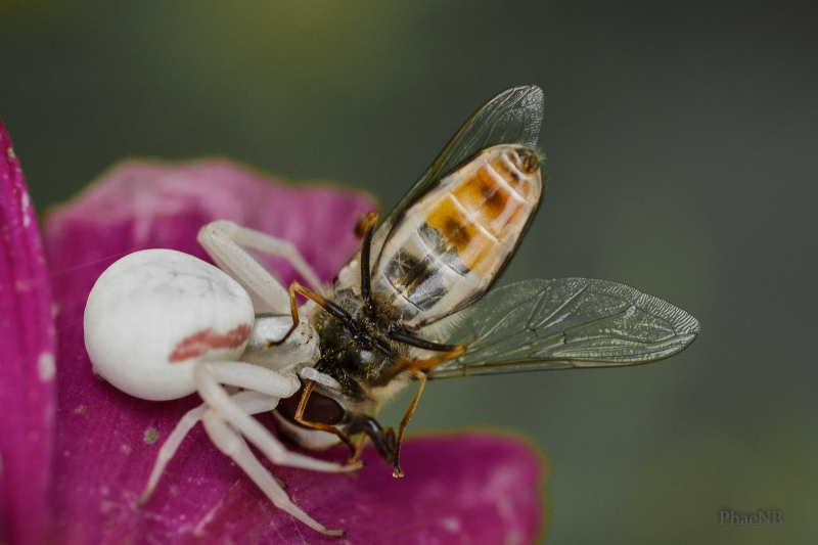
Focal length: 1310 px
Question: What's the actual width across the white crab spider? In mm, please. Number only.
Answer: 8

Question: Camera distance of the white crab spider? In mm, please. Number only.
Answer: 47

